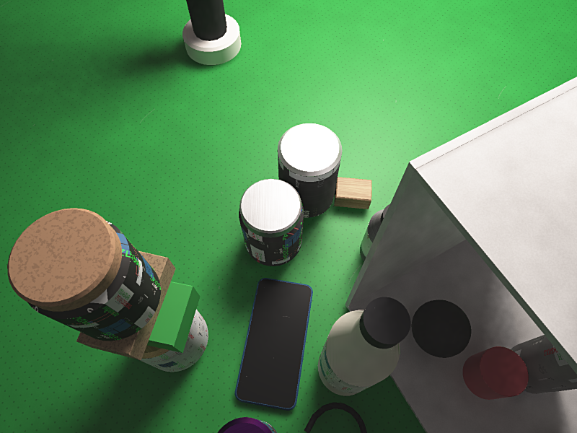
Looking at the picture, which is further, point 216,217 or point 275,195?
point 216,217

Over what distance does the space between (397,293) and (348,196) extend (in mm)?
136

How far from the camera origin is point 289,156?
0.469 meters

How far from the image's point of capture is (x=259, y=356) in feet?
1.543

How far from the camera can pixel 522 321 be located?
1.607ft

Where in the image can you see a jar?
[271, 221]

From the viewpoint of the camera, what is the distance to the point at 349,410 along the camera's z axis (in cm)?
44.7

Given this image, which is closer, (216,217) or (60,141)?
(216,217)

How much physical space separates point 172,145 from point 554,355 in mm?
524

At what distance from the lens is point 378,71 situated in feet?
2.221

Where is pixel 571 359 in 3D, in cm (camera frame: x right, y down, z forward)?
(12.7, 6.4, 18.8)

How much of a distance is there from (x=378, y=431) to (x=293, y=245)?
21.8 centimetres

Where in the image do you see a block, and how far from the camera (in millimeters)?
(353, 193), 545 millimeters

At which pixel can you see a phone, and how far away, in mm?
(275,345), 476 mm

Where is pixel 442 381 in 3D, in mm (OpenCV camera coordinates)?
(169, 181, 460)

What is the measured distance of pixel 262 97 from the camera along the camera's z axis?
2.139 feet

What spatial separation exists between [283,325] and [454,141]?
0.315m

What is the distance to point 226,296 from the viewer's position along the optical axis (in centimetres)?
51.0

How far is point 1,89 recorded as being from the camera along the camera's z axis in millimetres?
660

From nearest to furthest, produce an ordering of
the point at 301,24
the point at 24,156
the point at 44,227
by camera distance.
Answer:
the point at 44,227 → the point at 24,156 → the point at 301,24
